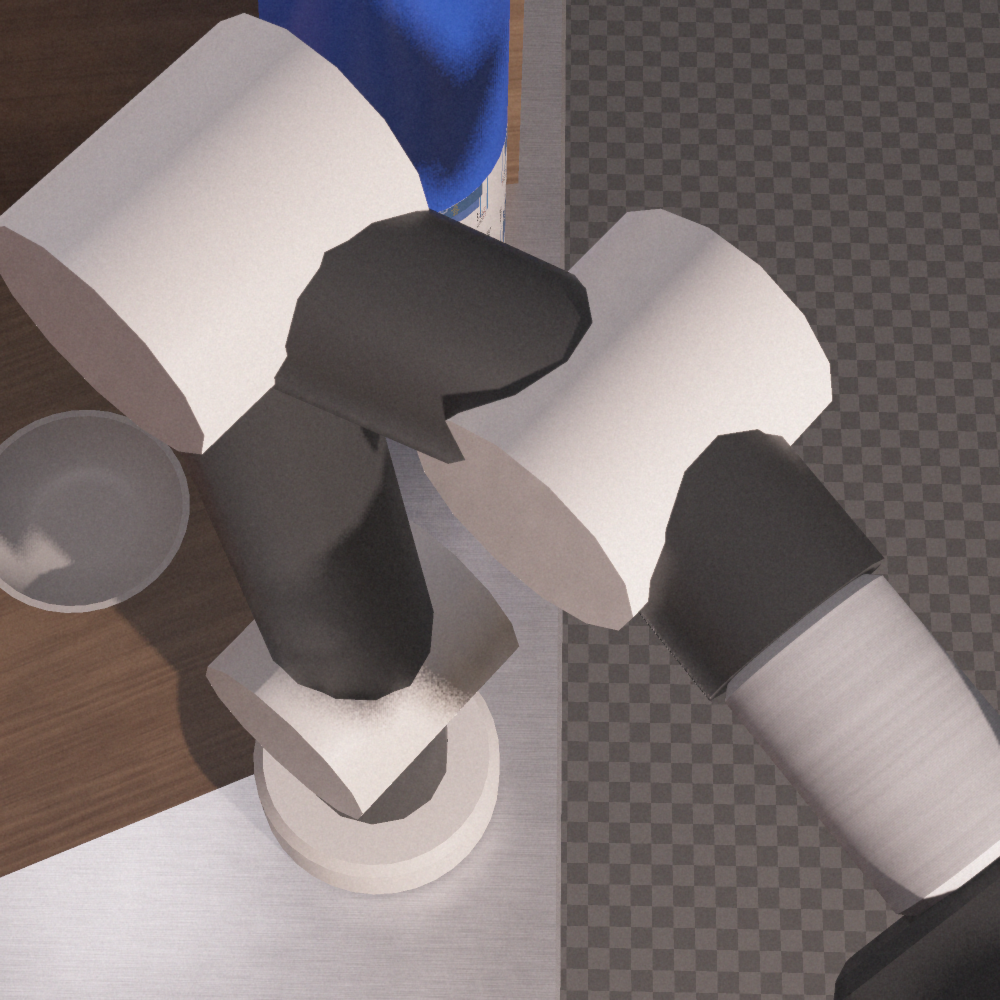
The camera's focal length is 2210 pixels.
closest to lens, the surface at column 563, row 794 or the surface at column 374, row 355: the surface at column 374, row 355
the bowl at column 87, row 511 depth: 94.2 cm
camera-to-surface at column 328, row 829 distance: 85.7 cm
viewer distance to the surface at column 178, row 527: 92.2 cm
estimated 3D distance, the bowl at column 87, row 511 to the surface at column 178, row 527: 4.7 cm
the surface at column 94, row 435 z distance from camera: 94.6 cm
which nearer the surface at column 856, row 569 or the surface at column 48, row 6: the surface at column 856, row 569
